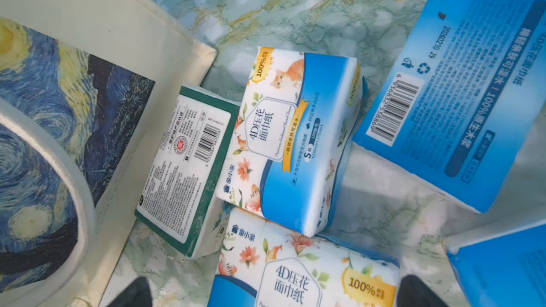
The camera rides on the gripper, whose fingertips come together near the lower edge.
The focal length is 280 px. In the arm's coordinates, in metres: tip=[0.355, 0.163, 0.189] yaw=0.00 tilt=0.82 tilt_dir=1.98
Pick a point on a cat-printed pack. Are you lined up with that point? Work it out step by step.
Cat-printed pack: pixel (303, 300)
Going straight down, the gripper lands at: (334, 253)
Offset right in the image ≈ -0.023 m
Offset up in the image ≈ -0.029 m
Image right, in the arm's axes = (cos(yaw), sin(yaw)) = (cos(0.00), sin(0.00)) = (1.000, 0.000)
Image up, in the arm's axes = (-sin(yaw), cos(yaw)) = (0.000, 1.000)
Move = offset right × image right + offset up × image up = -0.023 × (1.000, 0.000) + (-0.029) × (0.000, 1.000) = (-0.023, -0.029) m
Target = tip + move = (0.355, 0.163) + (-0.023, -0.029) = (0.332, 0.134) m
Length of the move = √((-0.023)² + (-0.029)²) = 0.037 m
Lined up (within 0.02 m)? 0.037 ≥ 0.02, so no
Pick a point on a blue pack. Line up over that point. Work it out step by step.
Blue pack: pixel (469, 89)
Going straight down, the gripper lands at: (334, 253)
Offset right in the image ≈ 0.091 m
Offset up in the image ≈ 0.097 m
Image right, in the arm's axes = (cos(yaw), sin(yaw)) = (cos(0.00), sin(0.00)) = (1.000, 0.000)
Image up, in the arm's axes = (-sin(yaw), cos(yaw)) = (0.000, 1.000)
Move = offset right × image right + offset up × image up = 0.091 × (1.000, 0.000) + 0.097 × (0.000, 1.000) = (0.091, 0.097) m
Target = tip + move = (0.355, 0.163) + (0.091, 0.097) = (0.446, 0.260) m
Length of the move = √(0.091² + 0.097²) = 0.133 m
Lined up already (within 0.02 m)? 0.133 ≥ 0.02, so no
